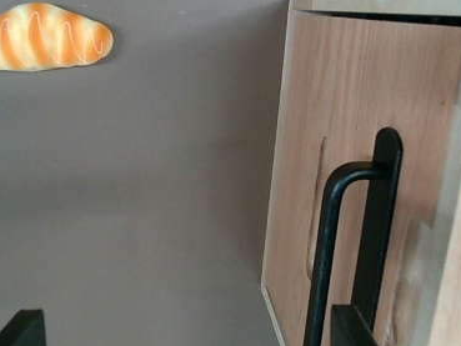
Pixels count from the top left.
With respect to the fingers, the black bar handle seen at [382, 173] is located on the right.
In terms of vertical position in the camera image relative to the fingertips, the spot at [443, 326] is further down.
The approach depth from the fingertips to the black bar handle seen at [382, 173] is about 10.5 cm.
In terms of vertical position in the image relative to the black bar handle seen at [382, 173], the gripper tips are further down.
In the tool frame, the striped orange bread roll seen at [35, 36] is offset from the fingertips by 15.6 cm to the left, 9.6 cm up and 30.0 cm forward.
